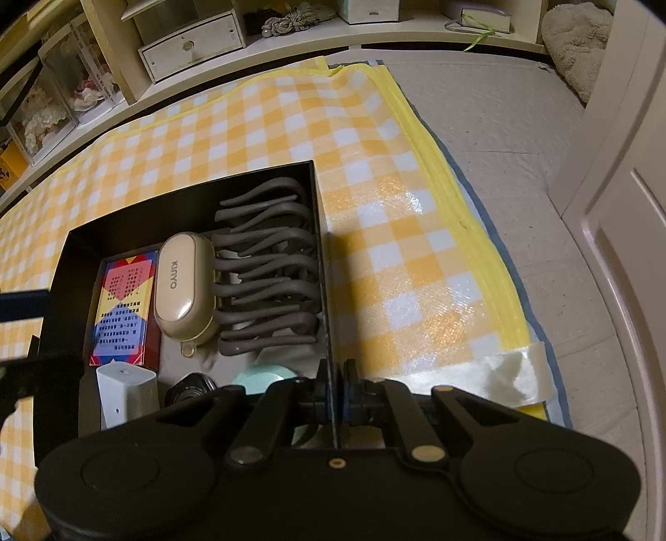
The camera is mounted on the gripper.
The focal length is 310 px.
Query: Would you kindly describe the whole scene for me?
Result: A dark gripper is positioned over a table with a yellow and white checked covering, where an open black box holds several small items. Shelves with drawers and clear display cases line the back of the table. A pale panelled door and a light floor can be seen to the right.
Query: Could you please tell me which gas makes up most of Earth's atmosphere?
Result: Nitrogen
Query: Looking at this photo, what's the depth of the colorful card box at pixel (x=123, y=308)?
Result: The camera is separated from the colorful card box at pixel (x=123, y=308) by 19.0 cm.
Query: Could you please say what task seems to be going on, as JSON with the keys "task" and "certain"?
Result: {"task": "possibly picking items from or placing items into an open container", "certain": false}
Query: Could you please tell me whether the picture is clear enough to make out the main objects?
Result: Yes, the main objects are easy to make out, though the image looks a little soft and there is some glare on the table covering.
